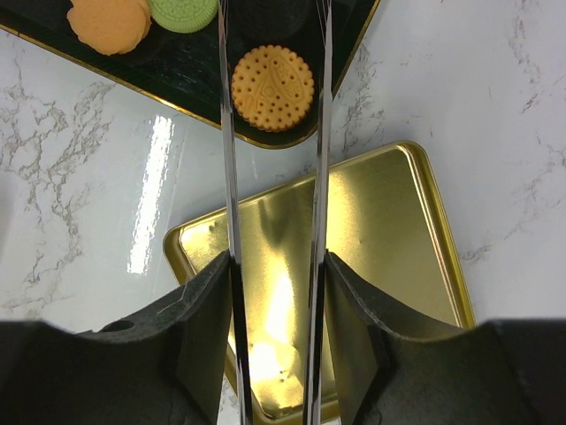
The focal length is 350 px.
Could you work out the distance between the surface at 34,96 and the surface at 402,220?
A) 246 millimetres
B) 143 millimetres

A

Is distance camera to the surface at 255,173 smaller than 160 millimetres?
A) No
B) Yes

A

Any idea how far the surface at 255,173 is from the surface at 185,50?
A) 84 millimetres
B) 184 millimetres

A

So how far away from us is the surface at 97,293 in this picture?
A) 243 millimetres
B) 357 millimetres

A

Guess how far the surface at 60,268 is from the lens.
A) 505 millimetres
B) 347 millimetres
C) 238 millimetres

C

